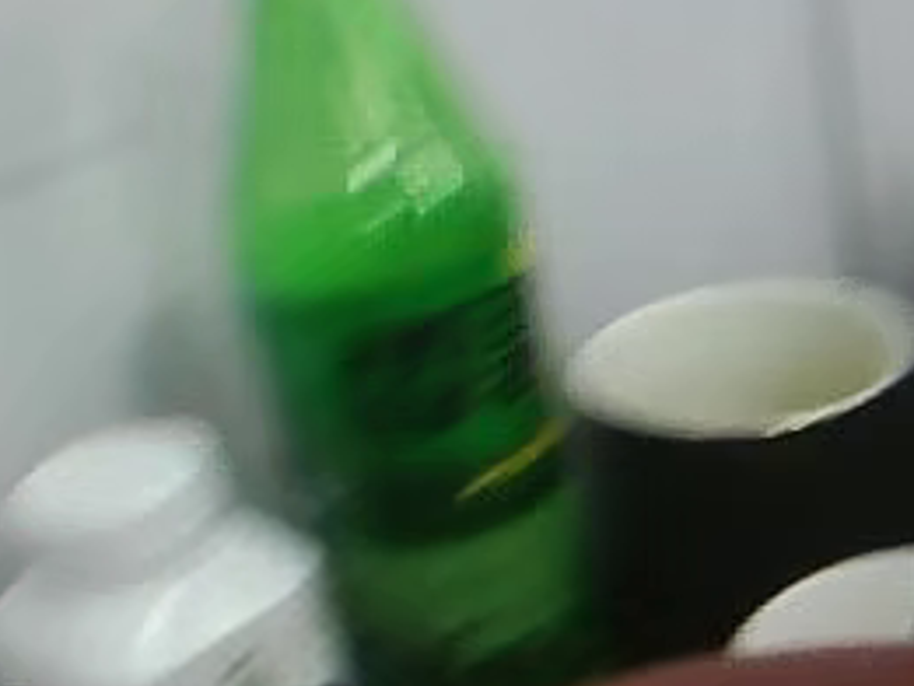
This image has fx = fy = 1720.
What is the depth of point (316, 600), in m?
0.35
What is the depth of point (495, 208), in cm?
33.3
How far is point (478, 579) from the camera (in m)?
0.35
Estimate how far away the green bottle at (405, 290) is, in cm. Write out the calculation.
Real size ≈ 5.6 cm
Endpoints: (258, 332), (531, 256)
Apparent size = √((531 − 258)² + (332 − 256)²) = 283 px
Distance from the camera = focal length × real size / apparent size = 1720 × 5.6 / 283 = 34.0 cm
